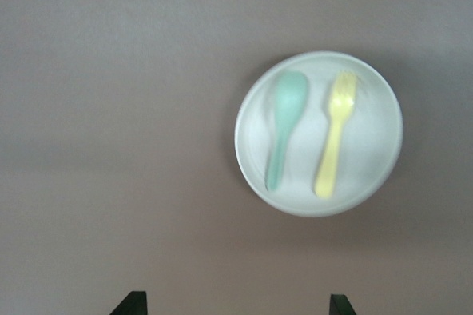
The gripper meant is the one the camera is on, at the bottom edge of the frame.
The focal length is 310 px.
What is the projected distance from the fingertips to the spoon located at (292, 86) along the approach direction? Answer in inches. 7.9 inches
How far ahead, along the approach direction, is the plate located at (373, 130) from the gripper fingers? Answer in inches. 9.2 inches
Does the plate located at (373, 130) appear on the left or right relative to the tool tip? Right
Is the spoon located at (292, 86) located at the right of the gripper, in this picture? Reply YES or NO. YES
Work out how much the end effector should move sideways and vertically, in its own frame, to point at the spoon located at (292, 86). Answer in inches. 1.9 inches right and 6.6 inches up
